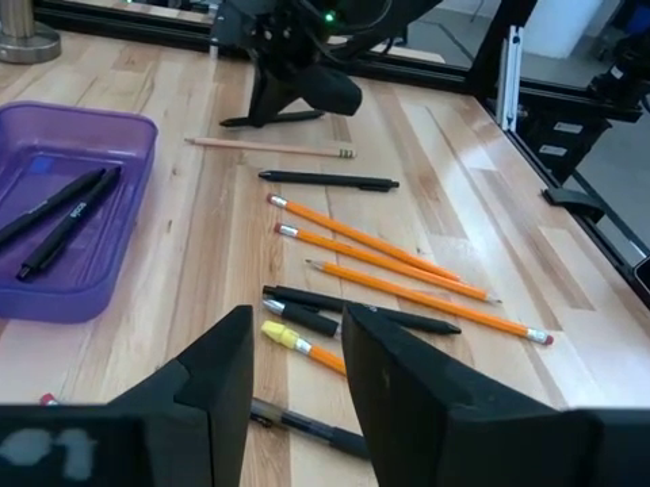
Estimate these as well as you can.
- wrist-cam fingertip alignment to the orange pencil at (499, 323): 0.165 meters right and 0.109 meters down.
- L/R offset from the fingertips to the black pen at (14, 229): 0.188 meters left.
- remaining fingertip advance to the orange pencil at (499, 323): 0.191 meters.
- forward fingertip travel left to the black pen at (14, 229): 0.198 meters.
